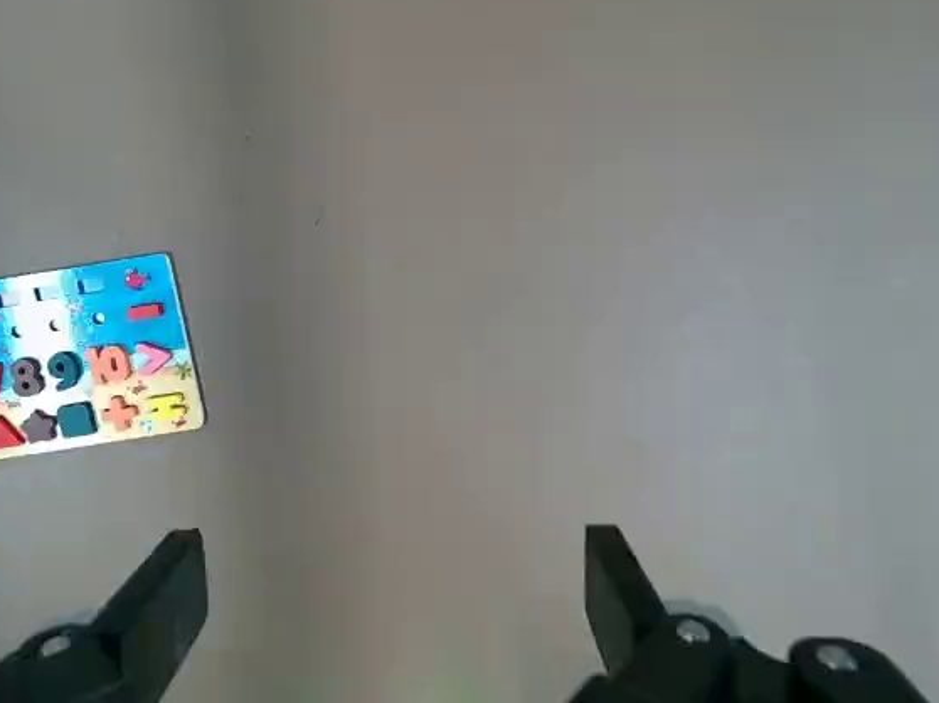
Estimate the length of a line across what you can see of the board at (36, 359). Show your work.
True size ~ 18.0 cm
Edge pixels: (23, 274), (51, 452)
Size in pixels = sqrt((51 - 23)**2 + (452 - 274)**2) = 180 px
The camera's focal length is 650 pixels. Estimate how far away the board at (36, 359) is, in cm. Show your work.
Depth = focal length * true size / size in pixels = 650 * 18.0 / 180 = 65.0 cm
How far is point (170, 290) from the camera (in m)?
0.631
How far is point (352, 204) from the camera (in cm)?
62.6
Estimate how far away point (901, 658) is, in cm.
69.0
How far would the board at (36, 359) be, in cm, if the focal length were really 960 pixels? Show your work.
Depth = focal length * true size / size in pixels = 960 * 18.0 / 180 = 96.0 cm
